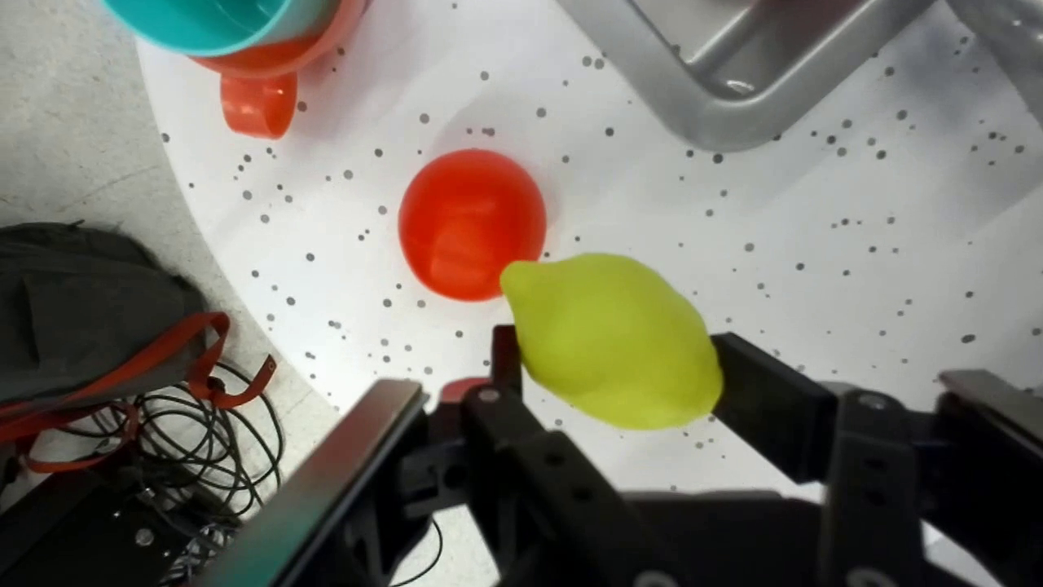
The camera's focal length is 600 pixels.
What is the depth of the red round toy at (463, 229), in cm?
18.3
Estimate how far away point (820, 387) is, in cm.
12.6
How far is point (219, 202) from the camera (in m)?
0.208
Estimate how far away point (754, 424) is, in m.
0.139
